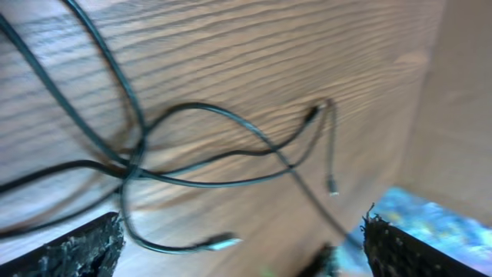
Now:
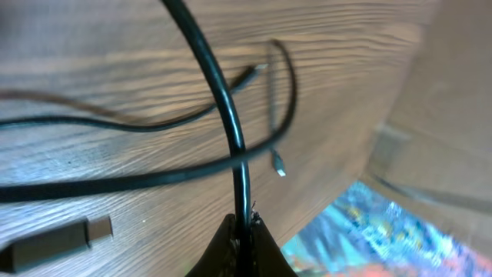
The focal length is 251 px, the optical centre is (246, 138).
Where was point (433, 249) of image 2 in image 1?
[480, 242]
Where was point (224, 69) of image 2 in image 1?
[300, 111]
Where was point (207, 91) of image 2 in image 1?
[292, 126]
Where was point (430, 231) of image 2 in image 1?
[472, 226]
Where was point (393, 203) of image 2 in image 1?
[431, 203]
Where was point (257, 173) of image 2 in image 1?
[318, 180]
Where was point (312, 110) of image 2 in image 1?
[352, 128]
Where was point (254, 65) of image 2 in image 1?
[316, 106]
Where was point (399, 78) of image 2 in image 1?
[416, 91]
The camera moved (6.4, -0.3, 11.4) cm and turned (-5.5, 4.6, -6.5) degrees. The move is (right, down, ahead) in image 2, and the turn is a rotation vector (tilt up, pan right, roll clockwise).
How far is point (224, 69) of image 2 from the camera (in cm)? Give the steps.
Match in image 1: (300, 111)
Lens distortion: small
Without the rotation = (300, 111) rotated by (5.5, -4.6, 6.5) degrees = (284, 92)
Parallax in x = 284 - 224 = 60 px
Pixels from centre = 284 - 246 = 38 px
Depth = (focal length * move right - pixels from centre * move ahead) / parallax = (251 * 6.4 - 38 * 11.4) / 60 = (1606.4 - 433.2) / 60 = 1173.2 / 60 = 19.6 cm
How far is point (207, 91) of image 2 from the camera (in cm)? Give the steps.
Match in image 1: (292, 126)
Lens distortion: small
Without the rotation = (292, 126) rotated by (5.5, -4.6, 6.5) degrees = (274, 106)
Parallax in x = 274 - 207 = 67 px
Pixels from centre = 274 - 246 = 28 px
Depth = (focal length * move right - pixels from centre * move ahead) / parallax = (251 * 6.4 - 28 * 11.4) / 67 = (1606.4 - 319.2) / 67 = 1287.2 / 67 = 19.2 cm
